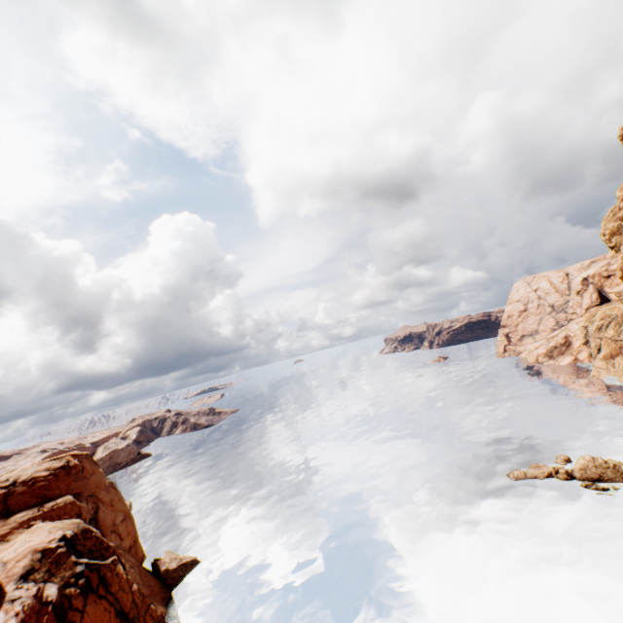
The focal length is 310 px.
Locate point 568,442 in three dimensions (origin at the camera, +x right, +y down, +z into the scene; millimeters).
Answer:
(41225, 20963, 49875)

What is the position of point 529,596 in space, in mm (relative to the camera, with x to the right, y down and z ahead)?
(19218, 25151, 27516)

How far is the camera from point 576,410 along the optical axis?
6022 cm

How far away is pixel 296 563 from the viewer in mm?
39312

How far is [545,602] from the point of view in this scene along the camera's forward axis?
26.7m

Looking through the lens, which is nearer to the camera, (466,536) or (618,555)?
(618,555)

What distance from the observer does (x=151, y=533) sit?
2231 inches

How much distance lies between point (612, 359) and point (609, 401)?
18.6m

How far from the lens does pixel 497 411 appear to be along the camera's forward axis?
69.9 metres

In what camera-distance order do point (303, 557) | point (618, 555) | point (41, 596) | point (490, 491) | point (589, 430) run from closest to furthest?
1. point (41, 596)
2. point (618, 555)
3. point (303, 557)
4. point (490, 491)
5. point (589, 430)

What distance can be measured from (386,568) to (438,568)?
18.2 ft

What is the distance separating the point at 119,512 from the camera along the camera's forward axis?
156 ft

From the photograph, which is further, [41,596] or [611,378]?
[611,378]

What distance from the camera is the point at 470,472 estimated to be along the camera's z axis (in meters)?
48.9

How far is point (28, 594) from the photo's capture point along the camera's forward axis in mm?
22875

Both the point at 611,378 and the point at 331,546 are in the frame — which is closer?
the point at 331,546

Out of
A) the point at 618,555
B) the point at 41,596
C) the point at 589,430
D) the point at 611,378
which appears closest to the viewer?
the point at 41,596

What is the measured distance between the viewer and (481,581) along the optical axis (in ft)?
98.8

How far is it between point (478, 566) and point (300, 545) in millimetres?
22200

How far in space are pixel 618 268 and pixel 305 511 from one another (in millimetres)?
51569

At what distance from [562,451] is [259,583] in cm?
4749

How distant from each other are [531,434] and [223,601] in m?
54.5

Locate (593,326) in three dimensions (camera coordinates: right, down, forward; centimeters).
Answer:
(7062, 378, 7806)
